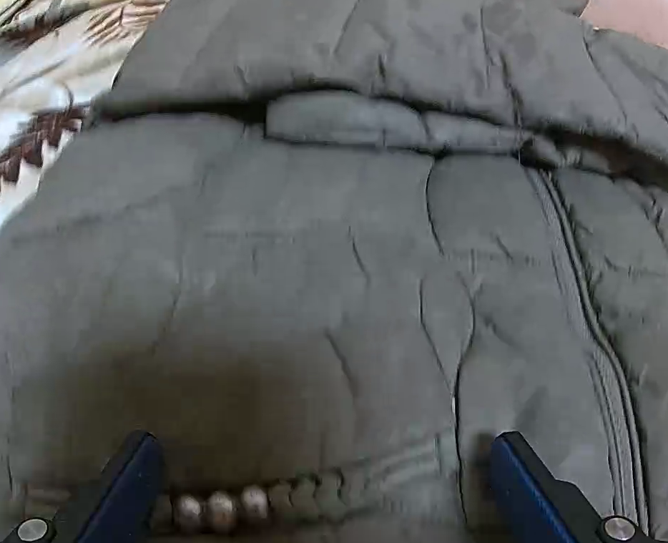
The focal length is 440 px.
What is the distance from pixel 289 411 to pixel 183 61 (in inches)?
7.20

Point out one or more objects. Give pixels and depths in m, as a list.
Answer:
- ribbed hem (257, 498): 0.101 m
- large grey-green padded jacket (330, 237): 0.157 m

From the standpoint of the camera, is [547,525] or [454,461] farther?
[454,461]

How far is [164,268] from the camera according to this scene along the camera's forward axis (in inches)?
5.77

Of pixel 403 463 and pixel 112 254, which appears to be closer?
pixel 403 463

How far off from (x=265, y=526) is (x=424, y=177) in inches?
5.78

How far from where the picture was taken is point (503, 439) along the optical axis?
100 mm

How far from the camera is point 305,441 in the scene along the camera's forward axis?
0.364 feet

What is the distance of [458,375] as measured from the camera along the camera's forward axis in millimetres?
124

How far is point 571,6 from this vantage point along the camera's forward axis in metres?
0.349

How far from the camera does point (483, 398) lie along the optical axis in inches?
4.70

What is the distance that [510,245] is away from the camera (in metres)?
0.161

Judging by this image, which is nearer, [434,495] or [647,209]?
[434,495]

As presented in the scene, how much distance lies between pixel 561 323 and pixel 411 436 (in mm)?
68

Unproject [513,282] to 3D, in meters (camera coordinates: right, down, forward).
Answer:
(0.064, 0.003, 0.148)

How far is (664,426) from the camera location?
110 millimetres

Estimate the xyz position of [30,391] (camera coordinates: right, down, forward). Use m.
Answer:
(-0.100, 0.037, 0.115)

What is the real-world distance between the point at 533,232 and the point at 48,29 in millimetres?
592
